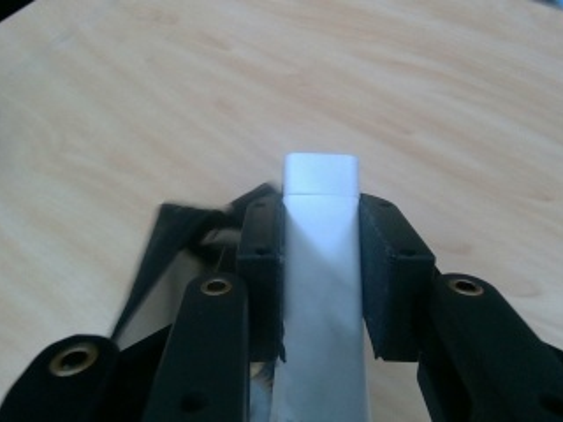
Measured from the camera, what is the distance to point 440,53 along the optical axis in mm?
314

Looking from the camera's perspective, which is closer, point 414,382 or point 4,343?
point 414,382

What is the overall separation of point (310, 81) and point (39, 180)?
0.735 ft

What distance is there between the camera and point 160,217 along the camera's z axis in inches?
7.61

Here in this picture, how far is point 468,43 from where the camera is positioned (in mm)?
318

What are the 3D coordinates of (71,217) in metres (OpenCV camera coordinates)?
(-0.149, 0.004, 0.269)

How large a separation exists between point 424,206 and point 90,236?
0.737 feet

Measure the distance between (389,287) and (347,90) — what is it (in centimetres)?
25.4

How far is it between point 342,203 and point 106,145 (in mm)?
252

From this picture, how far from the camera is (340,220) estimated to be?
4.03 inches

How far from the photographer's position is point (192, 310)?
0.218ft

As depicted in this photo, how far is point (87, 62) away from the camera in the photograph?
1.147 feet

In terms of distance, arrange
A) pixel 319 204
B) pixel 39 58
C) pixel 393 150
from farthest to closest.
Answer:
pixel 39 58 → pixel 393 150 → pixel 319 204

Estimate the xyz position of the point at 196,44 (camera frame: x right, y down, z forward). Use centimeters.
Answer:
(-7.8, -15.2, 34.7)

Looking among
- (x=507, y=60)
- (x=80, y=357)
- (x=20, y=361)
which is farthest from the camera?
(x=507, y=60)

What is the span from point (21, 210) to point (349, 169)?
26.5cm

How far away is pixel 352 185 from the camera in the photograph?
0.360ft

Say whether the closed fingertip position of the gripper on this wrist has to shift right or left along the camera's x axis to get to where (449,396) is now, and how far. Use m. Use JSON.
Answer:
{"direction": "right", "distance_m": 0.020}

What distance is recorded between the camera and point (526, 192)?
247mm

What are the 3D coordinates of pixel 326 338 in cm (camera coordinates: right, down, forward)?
(1.1, 3.0, 9.0)

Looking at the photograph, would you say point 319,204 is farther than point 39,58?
No

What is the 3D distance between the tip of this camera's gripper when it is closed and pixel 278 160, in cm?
17.0

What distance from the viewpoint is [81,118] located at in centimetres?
31.5

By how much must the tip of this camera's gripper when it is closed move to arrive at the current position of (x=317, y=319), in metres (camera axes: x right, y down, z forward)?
(0.000, 0.019, -0.021)

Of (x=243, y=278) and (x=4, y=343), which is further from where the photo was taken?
(x=4, y=343)

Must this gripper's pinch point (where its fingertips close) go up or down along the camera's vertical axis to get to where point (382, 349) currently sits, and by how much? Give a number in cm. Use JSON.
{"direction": "down", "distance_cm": 2.3}

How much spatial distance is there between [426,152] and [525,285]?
0.346 feet
